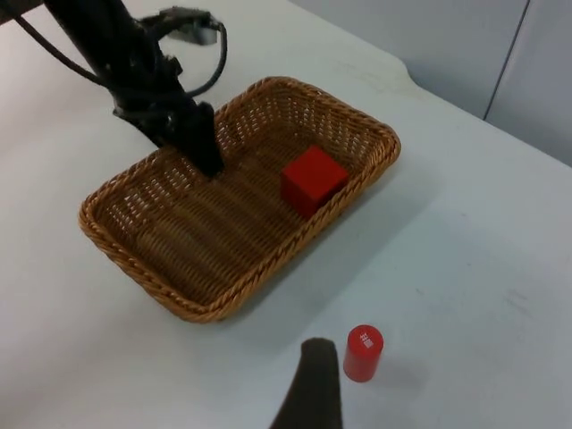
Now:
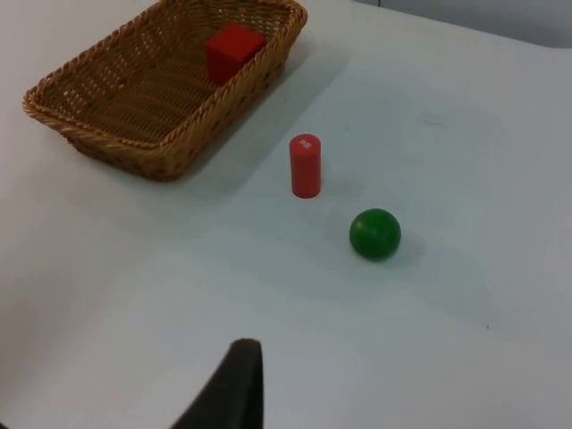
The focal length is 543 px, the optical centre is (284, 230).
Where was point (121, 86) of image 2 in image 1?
[186, 187]
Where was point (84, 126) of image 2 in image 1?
[135, 263]
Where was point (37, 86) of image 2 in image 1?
[98, 191]
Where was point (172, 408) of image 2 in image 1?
out of view
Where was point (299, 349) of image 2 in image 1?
out of view
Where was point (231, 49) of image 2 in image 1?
[308, 182]
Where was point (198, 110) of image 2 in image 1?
[258, 267]
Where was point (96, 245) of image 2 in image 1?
[127, 393]
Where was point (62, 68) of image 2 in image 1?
[128, 171]
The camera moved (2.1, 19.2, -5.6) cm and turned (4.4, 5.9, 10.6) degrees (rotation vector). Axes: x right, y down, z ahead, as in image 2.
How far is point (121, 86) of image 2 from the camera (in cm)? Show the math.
Same point in image 1: (186, 187)
Lens distortion: small
Corrected for the turn = (186, 187) rotated by (-4.4, -5.9, -10.6) degrees = (125, 252)
Disparity in y = 252 - 86 = 166 px
Pixels from centre = 252 - 230 = 22 px
Depth = (focal length * move down - pixels from centre * move ahead) / disparity = (543 * 19.2 - 22 * (-5.6)) / 166 = (10425.6 - (-123.2)) / 166 = 10548.8 / 166 = 63.5 cm
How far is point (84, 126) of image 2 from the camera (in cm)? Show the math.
Same point in image 1: (135, 263)
Lens distortion: small
Corrected for the turn = (135, 263) rotated by (-4.4, -5.9, -10.6) degrees = (84, 340)
Disparity in y = 340 - 126 = 214 px
Pixels from centre = 340 - 230 = 110 px
Depth = (focal length * move down - pixels from centre * move ahead) / disparity = (543 * 19.2 - 110 * (-5.6)) / 214 = (10425.6 - (-616)) / 214 = 11041.6 / 214 = 51.6 cm
